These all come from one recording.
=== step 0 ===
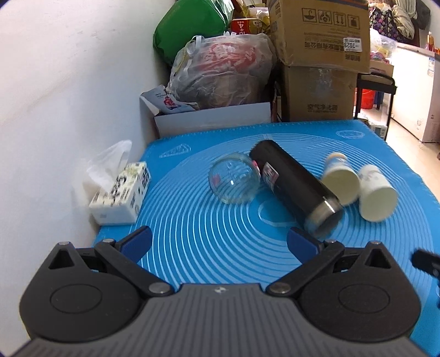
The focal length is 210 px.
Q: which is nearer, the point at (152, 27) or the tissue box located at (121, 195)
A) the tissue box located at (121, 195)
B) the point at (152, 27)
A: A
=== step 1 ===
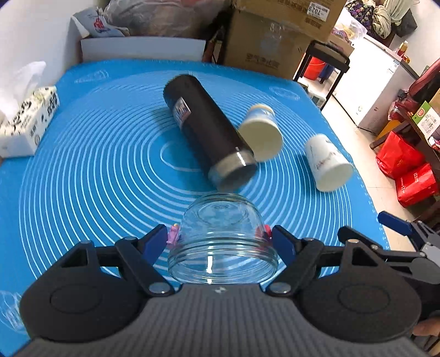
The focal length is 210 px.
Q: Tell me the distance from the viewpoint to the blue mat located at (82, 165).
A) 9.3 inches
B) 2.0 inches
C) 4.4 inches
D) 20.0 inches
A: A
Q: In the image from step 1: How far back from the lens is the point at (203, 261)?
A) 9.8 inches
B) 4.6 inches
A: B
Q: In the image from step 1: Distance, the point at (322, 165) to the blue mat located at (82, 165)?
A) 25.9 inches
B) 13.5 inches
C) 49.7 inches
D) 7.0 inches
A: B
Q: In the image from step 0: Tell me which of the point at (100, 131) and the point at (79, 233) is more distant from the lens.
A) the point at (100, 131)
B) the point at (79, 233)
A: A
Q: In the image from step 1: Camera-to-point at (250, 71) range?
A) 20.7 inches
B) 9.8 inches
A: A
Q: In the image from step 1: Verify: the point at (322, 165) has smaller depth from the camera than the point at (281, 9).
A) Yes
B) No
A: A
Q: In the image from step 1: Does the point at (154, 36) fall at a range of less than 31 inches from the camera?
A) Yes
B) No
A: A
